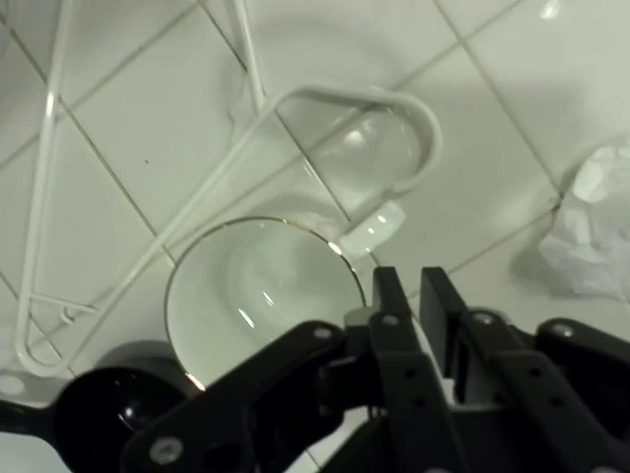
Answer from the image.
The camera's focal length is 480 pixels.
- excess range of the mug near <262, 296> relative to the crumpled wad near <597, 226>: 0.044 m
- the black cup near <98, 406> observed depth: 0.327 m
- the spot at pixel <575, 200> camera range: 0.261 m
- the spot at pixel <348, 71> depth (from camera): 0.290 m
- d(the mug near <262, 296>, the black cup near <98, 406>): 0.137 m
